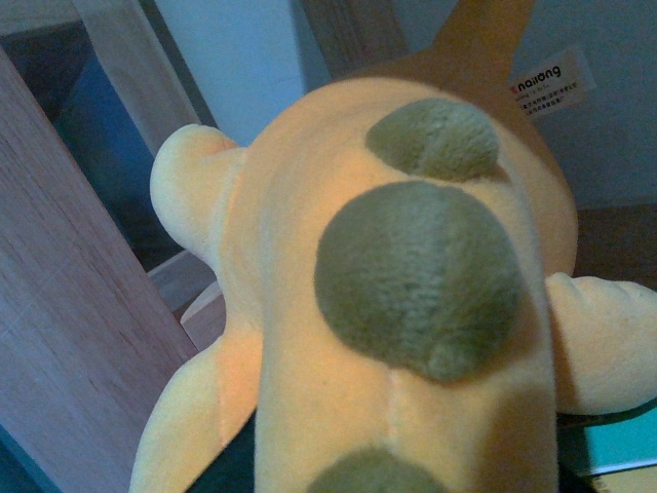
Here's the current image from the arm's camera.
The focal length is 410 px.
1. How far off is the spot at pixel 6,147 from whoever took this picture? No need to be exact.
Roughly 6in.
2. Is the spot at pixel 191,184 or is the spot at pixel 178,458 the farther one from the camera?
The spot at pixel 191,184.
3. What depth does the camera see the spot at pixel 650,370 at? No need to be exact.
Roughly 4in.
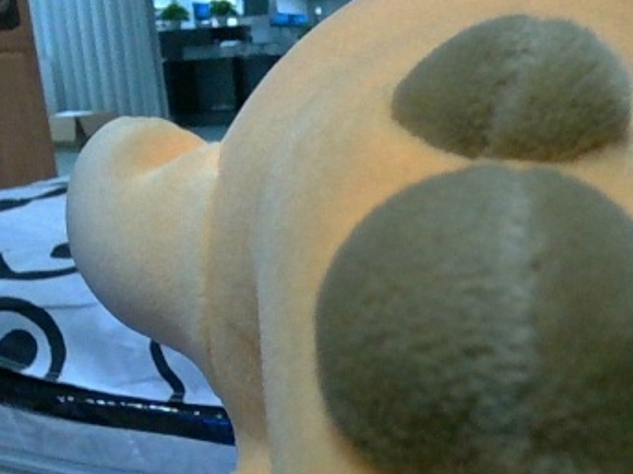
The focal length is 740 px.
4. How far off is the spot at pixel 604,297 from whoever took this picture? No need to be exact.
Roughly 3in.
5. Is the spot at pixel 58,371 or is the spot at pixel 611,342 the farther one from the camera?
The spot at pixel 58,371.
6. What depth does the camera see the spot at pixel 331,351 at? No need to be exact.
Roughly 4in.
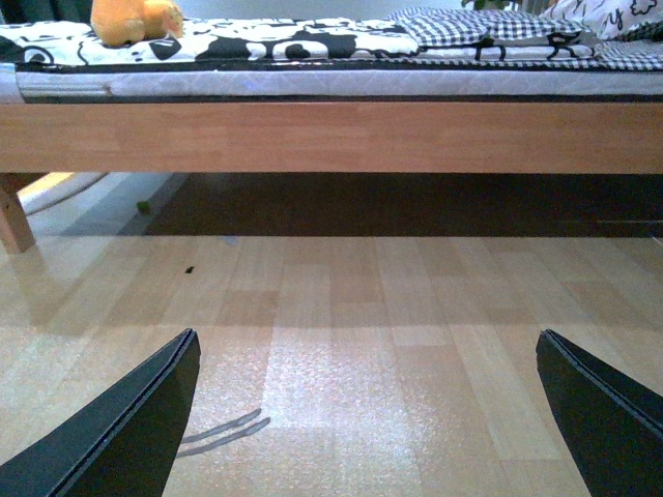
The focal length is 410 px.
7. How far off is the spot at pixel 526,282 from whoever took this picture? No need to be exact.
Roughly 41in.
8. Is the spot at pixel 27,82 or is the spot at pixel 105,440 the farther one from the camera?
The spot at pixel 27,82.
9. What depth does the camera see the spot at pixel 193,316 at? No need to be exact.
Roughly 38in.
